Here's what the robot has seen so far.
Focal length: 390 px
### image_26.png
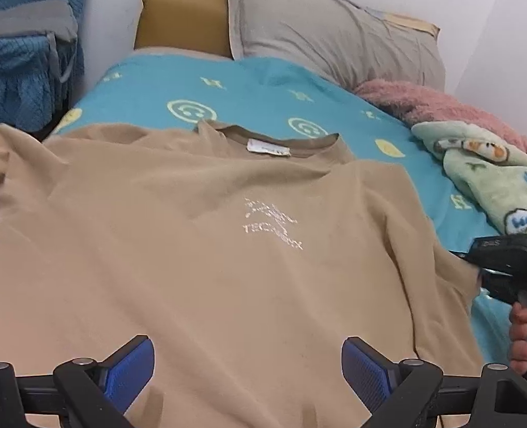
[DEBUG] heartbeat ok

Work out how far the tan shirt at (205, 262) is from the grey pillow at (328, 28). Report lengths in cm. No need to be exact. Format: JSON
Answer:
{"estimate_cm": 85}
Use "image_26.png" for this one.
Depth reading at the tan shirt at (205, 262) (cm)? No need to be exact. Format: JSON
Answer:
{"estimate_cm": 29}
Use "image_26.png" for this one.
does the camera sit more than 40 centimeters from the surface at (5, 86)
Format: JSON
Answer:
{"estimate": true}
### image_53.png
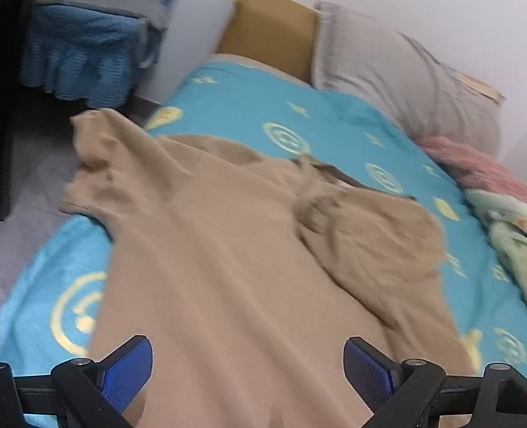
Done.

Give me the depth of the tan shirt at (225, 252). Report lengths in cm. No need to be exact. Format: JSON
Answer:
{"estimate_cm": 32}
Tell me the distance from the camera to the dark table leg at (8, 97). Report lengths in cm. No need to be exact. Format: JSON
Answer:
{"estimate_cm": 56}
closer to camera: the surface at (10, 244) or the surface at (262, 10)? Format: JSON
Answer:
{"estimate": "surface at (10, 244)"}
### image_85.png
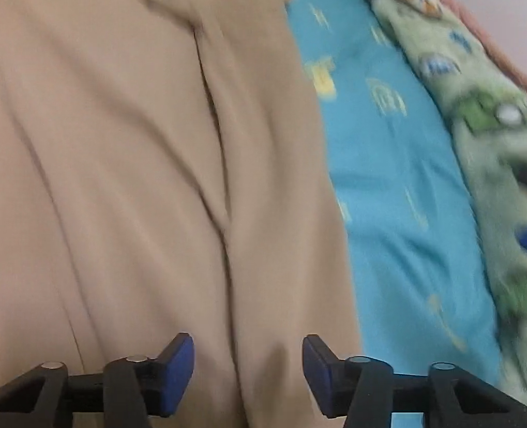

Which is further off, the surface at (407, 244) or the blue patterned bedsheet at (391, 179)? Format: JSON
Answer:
{"estimate": "blue patterned bedsheet at (391, 179)"}
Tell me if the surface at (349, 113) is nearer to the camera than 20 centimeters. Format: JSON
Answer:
{"estimate": false}
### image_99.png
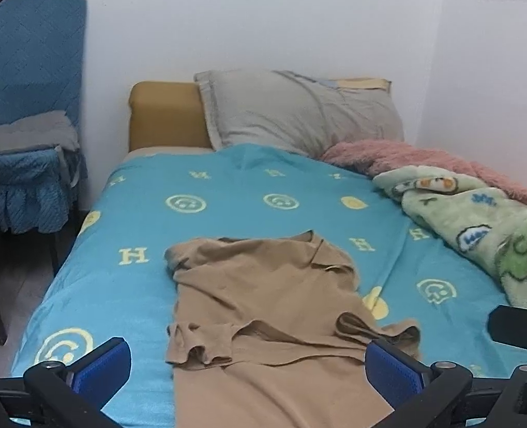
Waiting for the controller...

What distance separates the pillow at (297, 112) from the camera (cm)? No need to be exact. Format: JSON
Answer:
{"estimate_cm": 115}
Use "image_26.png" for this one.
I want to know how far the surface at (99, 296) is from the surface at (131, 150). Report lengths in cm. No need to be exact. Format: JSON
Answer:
{"estimate_cm": 19}
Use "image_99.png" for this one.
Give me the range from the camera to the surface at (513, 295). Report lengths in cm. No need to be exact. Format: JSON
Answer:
{"estimate_cm": 56}
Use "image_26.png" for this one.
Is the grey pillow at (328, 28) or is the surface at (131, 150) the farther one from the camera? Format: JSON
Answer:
{"estimate": "grey pillow at (328, 28)"}
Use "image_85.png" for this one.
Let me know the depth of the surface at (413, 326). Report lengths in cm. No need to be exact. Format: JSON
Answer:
{"estimate_cm": 29}
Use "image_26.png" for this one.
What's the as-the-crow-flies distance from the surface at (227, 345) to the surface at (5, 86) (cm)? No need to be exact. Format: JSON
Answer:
{"estimate_cm": 83}
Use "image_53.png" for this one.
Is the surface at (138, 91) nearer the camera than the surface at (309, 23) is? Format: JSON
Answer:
{"estimate": false}
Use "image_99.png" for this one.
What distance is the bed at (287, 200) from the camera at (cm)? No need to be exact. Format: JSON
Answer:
{"estimate_cm": 83}
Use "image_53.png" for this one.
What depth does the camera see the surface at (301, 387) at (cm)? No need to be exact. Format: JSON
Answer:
{"estimate_cm": 24}
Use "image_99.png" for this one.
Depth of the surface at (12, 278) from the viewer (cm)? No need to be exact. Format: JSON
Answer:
{"estimate_cm": 102}
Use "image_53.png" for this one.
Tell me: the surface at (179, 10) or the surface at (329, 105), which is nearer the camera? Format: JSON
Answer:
{"estimate": "surface at (329, 105)"}
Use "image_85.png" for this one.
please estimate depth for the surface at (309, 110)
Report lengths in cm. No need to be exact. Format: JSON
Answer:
{"estimate_cm": 31}
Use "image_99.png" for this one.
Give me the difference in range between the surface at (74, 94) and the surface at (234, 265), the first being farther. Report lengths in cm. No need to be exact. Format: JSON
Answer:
{"estimate_cm": 71}
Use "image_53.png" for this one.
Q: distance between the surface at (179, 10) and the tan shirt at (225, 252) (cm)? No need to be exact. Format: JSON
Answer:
{"estimate_cm": 103}
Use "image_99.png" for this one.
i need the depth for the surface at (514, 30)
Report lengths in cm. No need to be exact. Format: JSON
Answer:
{"estimate_cm": 93}
